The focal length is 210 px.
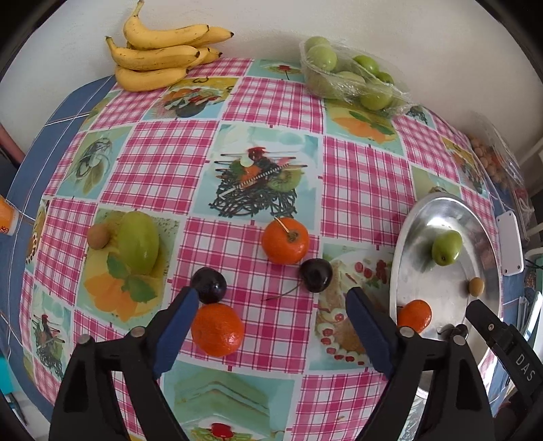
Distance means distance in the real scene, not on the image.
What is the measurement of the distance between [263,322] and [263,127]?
0.206 metres

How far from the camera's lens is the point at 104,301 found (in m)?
0.150

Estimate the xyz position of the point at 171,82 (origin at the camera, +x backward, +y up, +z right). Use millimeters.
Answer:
(-239, 240, -158)

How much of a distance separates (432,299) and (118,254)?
1.107 feet

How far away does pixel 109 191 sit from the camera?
187mm

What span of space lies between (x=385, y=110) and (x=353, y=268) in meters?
0.246

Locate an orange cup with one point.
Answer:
[7, 217]

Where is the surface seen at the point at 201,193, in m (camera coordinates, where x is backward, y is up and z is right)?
(-0.192, 0.038, -0.067)

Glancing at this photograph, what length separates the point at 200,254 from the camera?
0.174 meters

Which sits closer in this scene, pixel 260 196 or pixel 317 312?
pixel 317 312

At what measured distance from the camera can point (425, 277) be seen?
180 mm

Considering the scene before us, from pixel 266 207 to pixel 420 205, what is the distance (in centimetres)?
15.6

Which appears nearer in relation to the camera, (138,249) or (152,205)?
(138,249)

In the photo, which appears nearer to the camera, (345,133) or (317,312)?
(317,312)

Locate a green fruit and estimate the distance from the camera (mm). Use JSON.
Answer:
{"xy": [139, 243], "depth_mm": 143}

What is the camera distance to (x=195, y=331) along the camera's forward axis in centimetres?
12.8

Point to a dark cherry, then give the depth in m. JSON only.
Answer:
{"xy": [209, 285], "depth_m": 0.145}

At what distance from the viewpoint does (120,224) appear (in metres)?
0.145

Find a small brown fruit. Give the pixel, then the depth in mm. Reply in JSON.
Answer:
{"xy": [98, 236], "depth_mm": 153}

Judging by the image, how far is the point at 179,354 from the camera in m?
0.145

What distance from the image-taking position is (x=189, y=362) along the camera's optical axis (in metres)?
0.143
